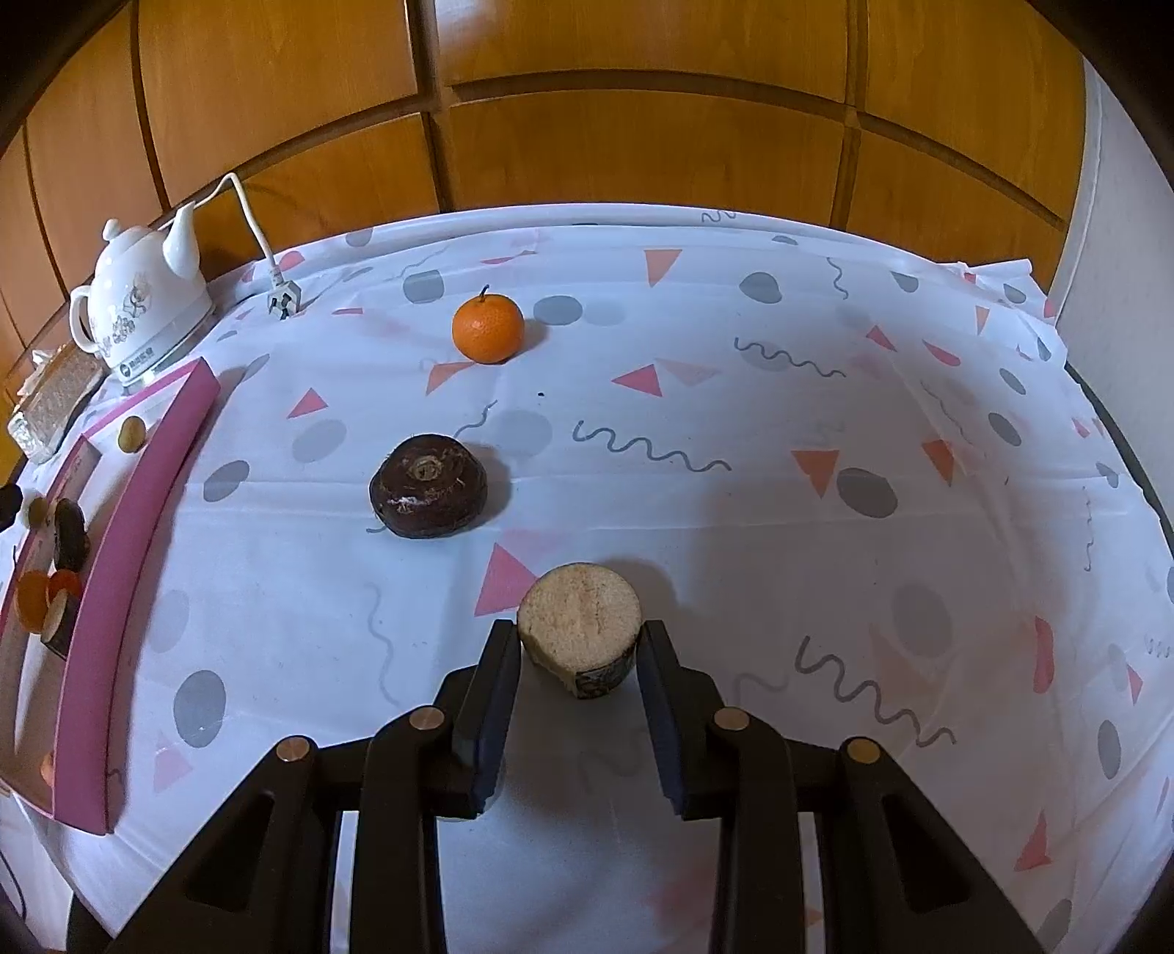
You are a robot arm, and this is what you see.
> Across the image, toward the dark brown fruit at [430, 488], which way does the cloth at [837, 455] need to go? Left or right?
left
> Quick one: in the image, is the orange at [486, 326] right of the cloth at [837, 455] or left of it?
left
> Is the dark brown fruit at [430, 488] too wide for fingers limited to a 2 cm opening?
Yes.
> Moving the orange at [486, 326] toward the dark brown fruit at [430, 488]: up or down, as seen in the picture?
down
